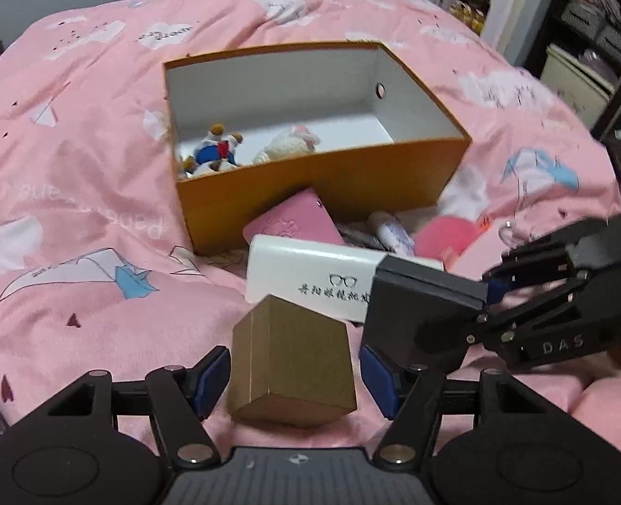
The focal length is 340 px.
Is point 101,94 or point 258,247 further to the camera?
point 101,94

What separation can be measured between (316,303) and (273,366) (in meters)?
0.142

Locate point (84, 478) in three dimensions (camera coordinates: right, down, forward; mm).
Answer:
(-39, 39, 40)

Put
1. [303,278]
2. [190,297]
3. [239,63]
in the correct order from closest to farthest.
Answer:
1. [190,297]
2. [303,278]
3. [239,63]

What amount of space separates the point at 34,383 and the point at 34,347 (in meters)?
0.023

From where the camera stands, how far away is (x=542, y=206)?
1.158 ft

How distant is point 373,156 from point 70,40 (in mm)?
914

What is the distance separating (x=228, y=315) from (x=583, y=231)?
0.245 metres

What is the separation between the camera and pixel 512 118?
417mm

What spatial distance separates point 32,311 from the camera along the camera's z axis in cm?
15.5

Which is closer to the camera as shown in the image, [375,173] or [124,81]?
[375,173]

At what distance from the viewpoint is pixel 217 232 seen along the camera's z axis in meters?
0.323

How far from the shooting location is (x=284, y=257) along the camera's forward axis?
0.278 m

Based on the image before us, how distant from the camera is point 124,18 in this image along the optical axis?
626mm

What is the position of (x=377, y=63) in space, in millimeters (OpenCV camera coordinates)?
(100, -277, 445)

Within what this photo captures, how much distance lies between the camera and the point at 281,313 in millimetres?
149

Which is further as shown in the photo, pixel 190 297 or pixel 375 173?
pixel 375 173

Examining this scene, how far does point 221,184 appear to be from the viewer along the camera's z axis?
273 mm

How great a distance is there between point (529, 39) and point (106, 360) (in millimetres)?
2524

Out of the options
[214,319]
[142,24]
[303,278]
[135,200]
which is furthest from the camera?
[142,24]

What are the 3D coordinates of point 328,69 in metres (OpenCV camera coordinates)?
(0.027, -0.261, 0.442)

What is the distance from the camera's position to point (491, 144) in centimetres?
41.5

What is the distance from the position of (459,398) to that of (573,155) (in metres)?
0.449
